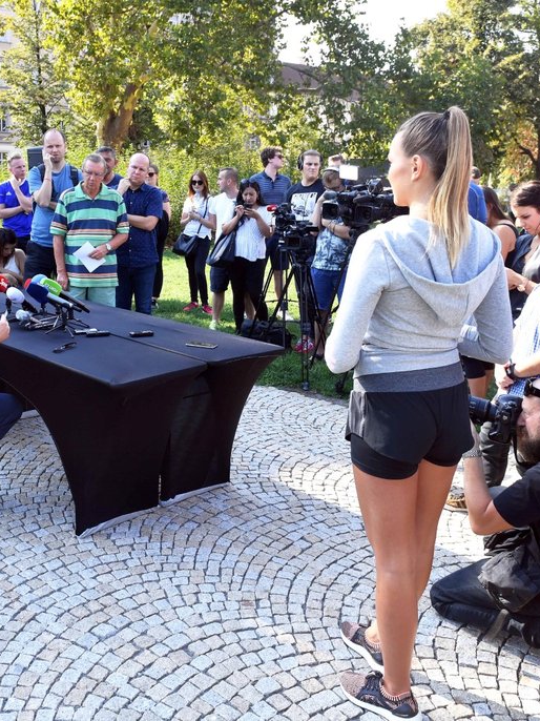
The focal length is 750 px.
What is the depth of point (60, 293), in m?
4.449
